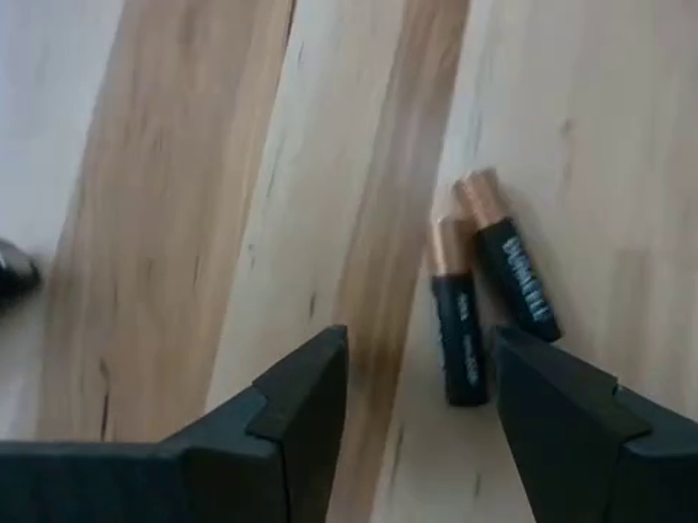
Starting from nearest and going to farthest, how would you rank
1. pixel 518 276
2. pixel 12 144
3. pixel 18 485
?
pixel 18 485
pixel 518 276
pixel 12 144

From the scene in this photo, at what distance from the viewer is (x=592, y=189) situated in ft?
0.374

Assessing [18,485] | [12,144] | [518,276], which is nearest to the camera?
[18,485]

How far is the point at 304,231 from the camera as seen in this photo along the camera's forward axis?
11.6 cm

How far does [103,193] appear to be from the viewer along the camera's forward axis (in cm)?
11.9

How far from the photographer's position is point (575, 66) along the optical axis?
11.7 centimetres

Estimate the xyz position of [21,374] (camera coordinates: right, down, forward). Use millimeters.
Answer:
(-78, 27, 117)

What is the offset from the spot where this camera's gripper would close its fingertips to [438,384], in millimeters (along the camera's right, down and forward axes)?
(4, 9, 4)

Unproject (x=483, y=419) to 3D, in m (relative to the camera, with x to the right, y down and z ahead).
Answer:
(0.032, 0.038, 0.110)

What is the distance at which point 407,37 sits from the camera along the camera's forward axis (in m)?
0.119

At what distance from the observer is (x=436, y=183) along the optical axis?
11.6 cm

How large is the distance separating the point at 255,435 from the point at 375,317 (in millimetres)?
59

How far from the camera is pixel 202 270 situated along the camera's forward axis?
11.7 cm

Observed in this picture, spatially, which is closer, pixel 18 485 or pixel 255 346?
pixel 18 485

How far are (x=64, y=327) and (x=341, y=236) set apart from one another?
7.0 cm

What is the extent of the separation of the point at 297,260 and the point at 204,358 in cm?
3.2

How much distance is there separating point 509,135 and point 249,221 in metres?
0.068

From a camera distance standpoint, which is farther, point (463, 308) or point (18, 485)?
point (463, 308)

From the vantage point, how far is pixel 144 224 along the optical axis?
118 millimetres

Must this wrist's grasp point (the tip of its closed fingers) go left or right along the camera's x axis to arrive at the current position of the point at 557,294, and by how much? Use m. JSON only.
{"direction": "right", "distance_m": 0.033}

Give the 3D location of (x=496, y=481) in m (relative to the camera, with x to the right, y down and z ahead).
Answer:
(0.036, 0.053, 0.110)

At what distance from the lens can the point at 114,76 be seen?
0.122 m

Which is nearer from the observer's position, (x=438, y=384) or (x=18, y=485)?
(x=18, y=485)

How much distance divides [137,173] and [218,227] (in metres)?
0.024

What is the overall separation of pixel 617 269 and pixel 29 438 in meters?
0.148

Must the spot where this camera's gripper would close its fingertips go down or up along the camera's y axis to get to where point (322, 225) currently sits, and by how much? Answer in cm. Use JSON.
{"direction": "up", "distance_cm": 2.9}

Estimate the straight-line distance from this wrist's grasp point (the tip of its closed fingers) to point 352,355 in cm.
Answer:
1.8
